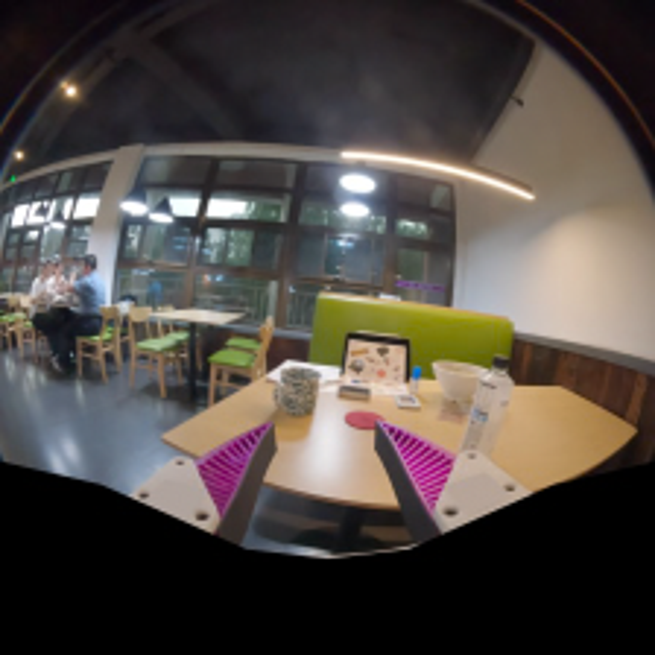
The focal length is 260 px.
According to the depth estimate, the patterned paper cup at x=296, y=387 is 0.52 meters from the camera.
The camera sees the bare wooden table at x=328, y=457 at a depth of 0.39 meters.
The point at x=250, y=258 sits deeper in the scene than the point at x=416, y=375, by 2.50 meters.
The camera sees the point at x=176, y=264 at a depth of 3.07 meters.
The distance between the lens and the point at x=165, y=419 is 1.57 meters.
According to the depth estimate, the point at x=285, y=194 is 3.13 meters from the camera.
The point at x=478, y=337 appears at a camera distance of 1.36 meters.
